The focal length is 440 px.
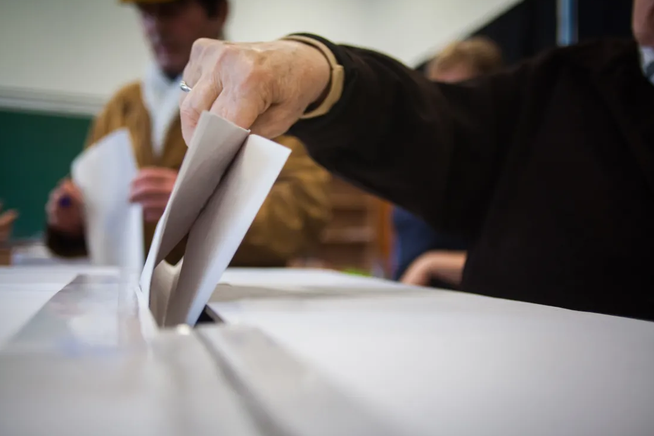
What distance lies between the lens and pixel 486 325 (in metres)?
0.26

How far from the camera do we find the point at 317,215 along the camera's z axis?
100 centimetres

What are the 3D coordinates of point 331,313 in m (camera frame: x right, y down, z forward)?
(0.00, 0.06, 0.29)

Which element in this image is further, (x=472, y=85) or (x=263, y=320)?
(x=472, y=85)

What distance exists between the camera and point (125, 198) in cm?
78

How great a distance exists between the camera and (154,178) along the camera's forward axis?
700 mm

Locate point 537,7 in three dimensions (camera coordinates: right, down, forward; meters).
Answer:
(0.98, -0.98, 2.08)

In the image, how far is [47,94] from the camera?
2629 millimetres

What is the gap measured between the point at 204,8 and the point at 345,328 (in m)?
1.03

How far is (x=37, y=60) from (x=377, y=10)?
7.08 feet

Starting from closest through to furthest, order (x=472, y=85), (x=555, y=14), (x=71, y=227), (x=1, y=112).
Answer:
(x=472, y=85)
(x=71, y=227)
(x=555, y=14)
(x=1, y=112)

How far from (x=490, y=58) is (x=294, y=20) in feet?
5.97

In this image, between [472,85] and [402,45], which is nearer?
[472,85]

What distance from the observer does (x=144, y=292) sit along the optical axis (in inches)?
11.7

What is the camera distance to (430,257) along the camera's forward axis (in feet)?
3.89

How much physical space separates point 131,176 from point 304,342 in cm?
65

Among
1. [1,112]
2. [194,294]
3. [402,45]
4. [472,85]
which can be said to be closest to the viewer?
[194,294]

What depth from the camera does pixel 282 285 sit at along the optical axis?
455 millimetres

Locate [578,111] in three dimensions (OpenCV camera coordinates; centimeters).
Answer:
(34, -14, 60)

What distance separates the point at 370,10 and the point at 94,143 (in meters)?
2.37

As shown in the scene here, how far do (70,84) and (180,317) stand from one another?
9.69 feet

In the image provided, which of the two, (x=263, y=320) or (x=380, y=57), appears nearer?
(x=263, y=320)

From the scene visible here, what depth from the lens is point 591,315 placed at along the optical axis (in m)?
0.30
